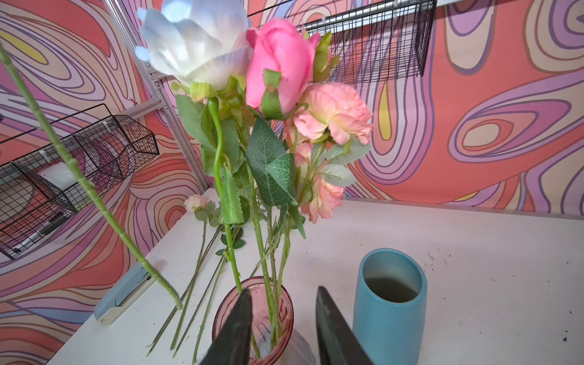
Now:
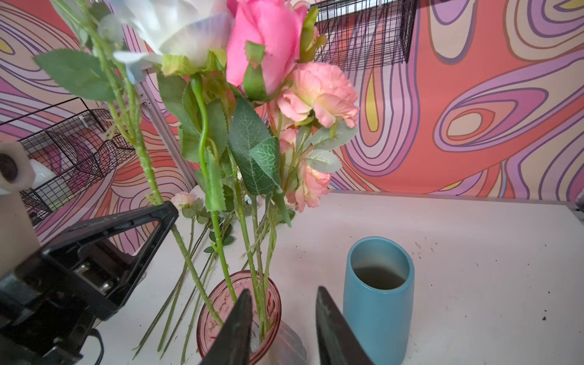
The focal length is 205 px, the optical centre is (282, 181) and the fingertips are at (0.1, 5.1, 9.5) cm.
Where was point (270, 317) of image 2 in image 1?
[282, 324]
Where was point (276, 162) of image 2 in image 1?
[291, 176]
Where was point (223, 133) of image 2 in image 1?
[235, 148]
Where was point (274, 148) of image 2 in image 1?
[289, 164]
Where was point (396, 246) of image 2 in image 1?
[409, 258]
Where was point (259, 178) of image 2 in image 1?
[274, 191]
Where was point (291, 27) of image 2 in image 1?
[305, 54]
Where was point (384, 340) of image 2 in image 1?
[394, 353]
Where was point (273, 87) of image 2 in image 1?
[289, 107]
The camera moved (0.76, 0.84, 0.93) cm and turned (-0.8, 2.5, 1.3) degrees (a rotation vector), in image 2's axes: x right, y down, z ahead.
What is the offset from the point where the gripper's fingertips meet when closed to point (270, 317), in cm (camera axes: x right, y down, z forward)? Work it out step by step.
In image 1: (282, 324)
Lens distortion: small
Without the rotation = (282, 324) rotated by (0.8, -2.5, -1.3) degrees = (276, 320)
Parallax in x = 276 − 270 = 6 px, too small to triangulate
Depth by eye ≈ 23.3 cm
Right of the camera ≈ -1.3 cm
Down from the camera ≈ 14.5 cm
Offset = (right, down, depth) − fingertips = (-1.3, 14.5, 23.3) − (0.1, 5.1, 9.5) = (-1.4, 9.4, 13.8) cm
Is that point where the fingertips would close? no
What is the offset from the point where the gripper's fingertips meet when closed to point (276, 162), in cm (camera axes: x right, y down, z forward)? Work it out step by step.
In image 1: (291, 176)
Lens distortion: small, but non-square pixels can throw off triangulation
Depth by eye ≈ 15.0 cm
Right of the camera = (x − centre x) × depth / focal length = (276 − 282) × 15.0 / 205 = -0.4 cm
Down from the camera = (y − centre y) × depth / focal length = (162 − 181) × 15.0 / 205 = -1.4 cm
Offset = (right, down, depth) − fingertips = (-0.4, -1.4, 15.0) − (0.1, 5.1, 9.5) = (-0.5, -6.5, 5.5) cm
Is that point where the fingertips would close? no
